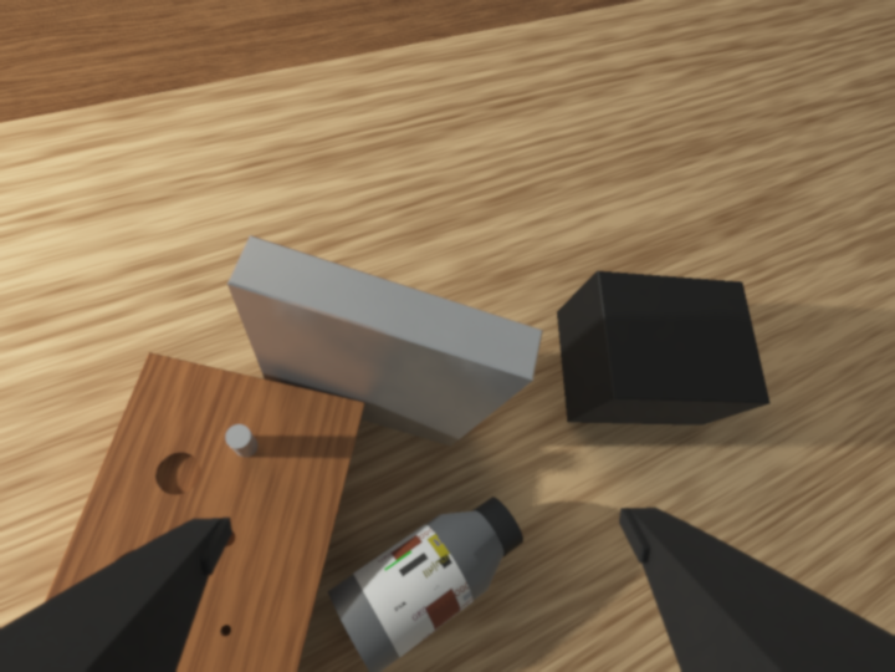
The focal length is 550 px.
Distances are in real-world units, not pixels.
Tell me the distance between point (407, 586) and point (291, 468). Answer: about 8 cm
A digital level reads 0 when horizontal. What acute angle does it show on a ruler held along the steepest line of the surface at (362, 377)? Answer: about 90°
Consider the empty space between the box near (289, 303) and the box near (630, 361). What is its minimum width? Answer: about 7 cm
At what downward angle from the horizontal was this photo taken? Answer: about 67°
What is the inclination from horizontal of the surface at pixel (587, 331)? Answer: about 90°
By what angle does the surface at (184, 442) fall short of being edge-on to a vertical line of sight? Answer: about 90°
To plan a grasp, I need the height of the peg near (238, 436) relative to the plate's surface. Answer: about 3 cm
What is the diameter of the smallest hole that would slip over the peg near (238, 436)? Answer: about 1 cm
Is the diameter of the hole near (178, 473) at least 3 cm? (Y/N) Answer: N
